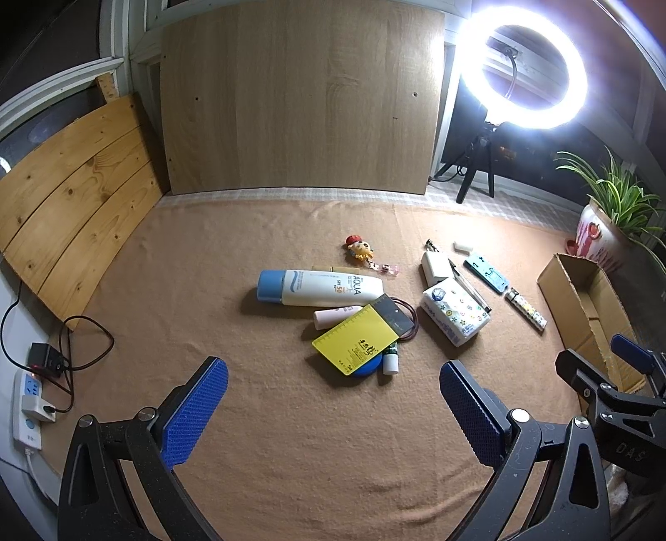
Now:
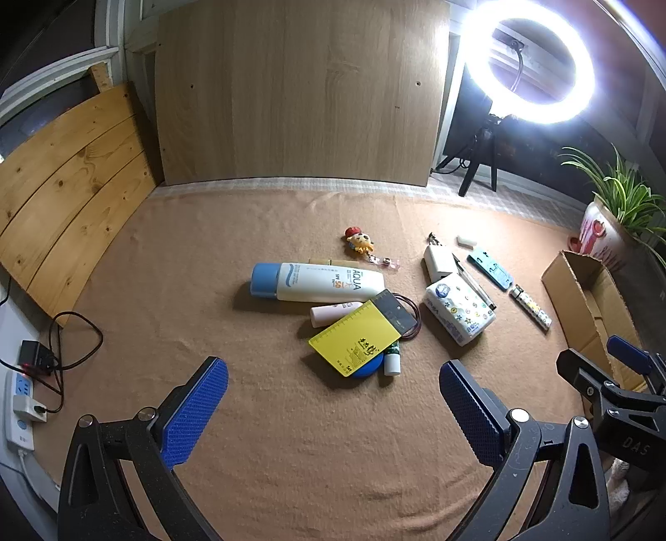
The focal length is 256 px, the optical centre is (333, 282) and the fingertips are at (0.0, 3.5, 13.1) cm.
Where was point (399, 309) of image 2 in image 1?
[397, 312]
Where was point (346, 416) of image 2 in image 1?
[347, 412]
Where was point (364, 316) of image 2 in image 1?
[364, 319]
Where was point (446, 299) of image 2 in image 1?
[442, 302]
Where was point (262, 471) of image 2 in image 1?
[268, 464]
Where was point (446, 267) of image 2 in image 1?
[442, 272]
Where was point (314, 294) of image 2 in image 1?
[317, 299]
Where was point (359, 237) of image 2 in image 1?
[359, 245]
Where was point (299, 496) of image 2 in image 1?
[303, 489]
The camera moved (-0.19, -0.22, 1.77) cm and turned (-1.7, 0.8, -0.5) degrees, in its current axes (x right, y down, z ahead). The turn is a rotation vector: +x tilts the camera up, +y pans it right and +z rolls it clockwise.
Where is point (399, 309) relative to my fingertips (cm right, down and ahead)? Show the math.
In image 1: (397, 312)
Lens distortion: small
Without the rotation = (397, 312) rotated by (1.7, -0.8, 0.5) degrees = (393, 305)
Disparity in x = 393 - 399 = -6 px, too small to triangulate
Depth by eye ~ 25.6 cm
Right of the camera = (x - centre x) * depth / focal length = (399 - 333) * 25.6 / 256 = 6.6 cm
Down from the camera = (y - centre y) * depth / focal length = (309 - 282) * 25.6 / 256 = 2.7 cm
From the fingertips = (right, down, depth) - fingertips = (6.6, 2.7, 25.6) - (0.0, 3.5, 13.1) = (6.6, -0.8, 12.5) cm
Between the fingers? no
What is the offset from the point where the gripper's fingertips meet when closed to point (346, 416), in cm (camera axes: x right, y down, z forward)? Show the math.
In image 1: (347, 412)
Lens distortion: significant, but it mostly cancels in the depth
Without the rotation = (347, 412) rotated by (1.7, -0.8, 0.5) degrees = (342, 403)
Disparity in y = 403 - 416 = -13 px
Pixels from centre = 403 - 282 = 121 px
Depth = (focal length * move down - pixels from centre * move ahead) / disparity = (256 * (-0.22) - 121 * 1.77) / (-13) = (-56.32 - 214.17) / (-13) = -270.49 / (-13) = 20.8 cm
Right of the camera ~ 1.1 cm
Down from the camera ~ 12.1 cm
From the fingertips = (right, down, depth) - fingertips = (1.1, 12.1, 20.8) - (0.0, 3.5, 13.1) = (1.1, 8.6, 7.7) cm
Between the fingers? no
